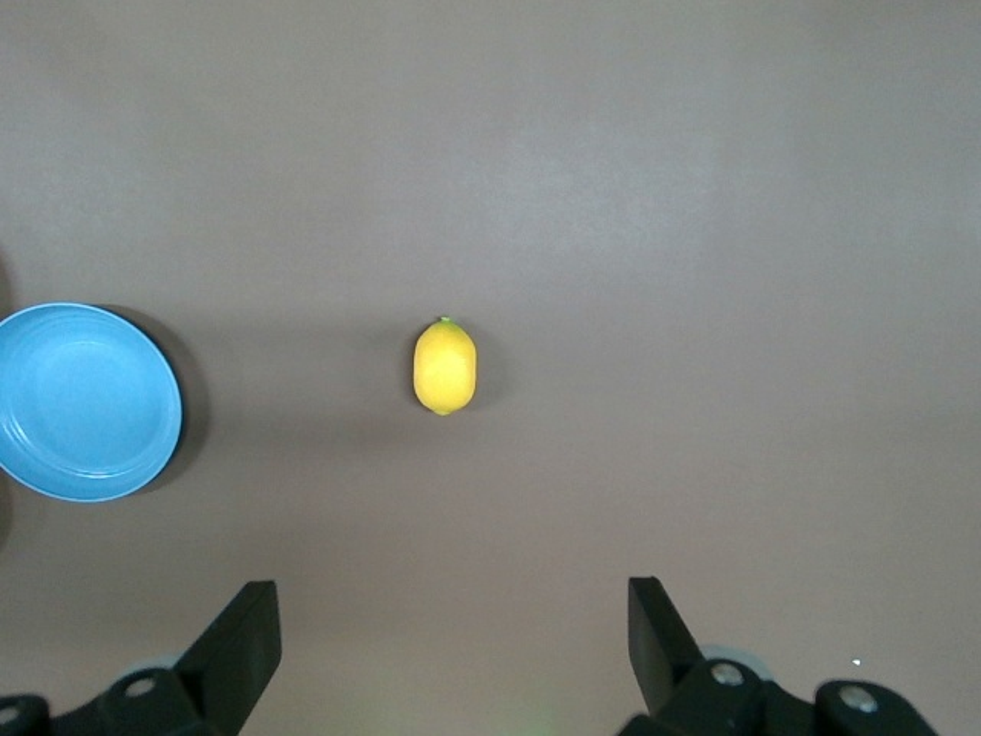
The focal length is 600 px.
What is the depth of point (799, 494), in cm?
63.5
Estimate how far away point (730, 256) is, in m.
0.584
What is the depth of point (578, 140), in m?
0.559
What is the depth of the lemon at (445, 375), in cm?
56.2
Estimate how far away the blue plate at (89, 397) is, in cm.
61.2
